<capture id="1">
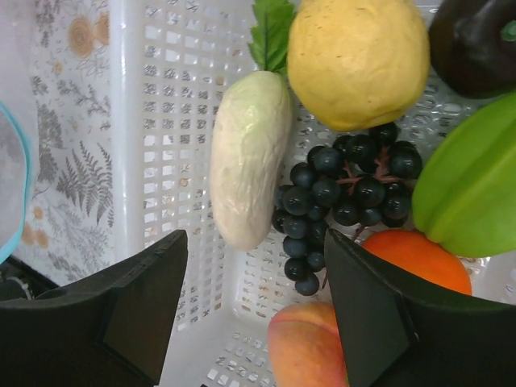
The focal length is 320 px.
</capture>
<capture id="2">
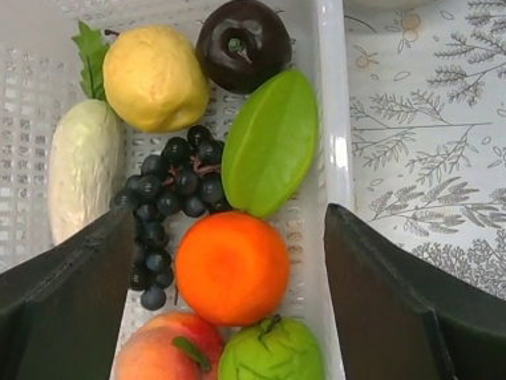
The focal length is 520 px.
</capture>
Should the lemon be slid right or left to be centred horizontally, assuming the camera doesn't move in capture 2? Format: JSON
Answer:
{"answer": "right"}
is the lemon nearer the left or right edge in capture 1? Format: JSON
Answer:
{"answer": "right"}
